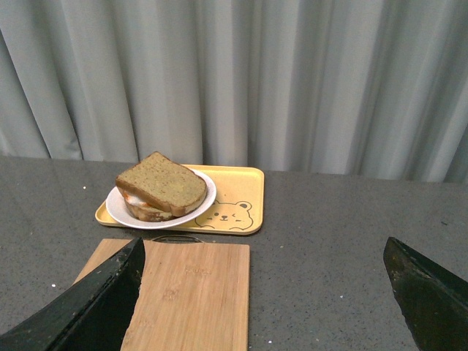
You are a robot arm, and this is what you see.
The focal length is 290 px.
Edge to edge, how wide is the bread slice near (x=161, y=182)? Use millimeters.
Probably around 143 millimeters.
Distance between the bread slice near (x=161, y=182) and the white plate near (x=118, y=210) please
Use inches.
3.8 inches or so.
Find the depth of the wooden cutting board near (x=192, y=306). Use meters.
That's 0.367 meters.
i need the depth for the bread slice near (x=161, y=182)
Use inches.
Maybe 20.6 inches.
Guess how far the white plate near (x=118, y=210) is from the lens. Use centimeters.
52.9 centimeters or so.
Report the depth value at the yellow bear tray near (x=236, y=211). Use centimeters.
It's 56.2 centimeters away.
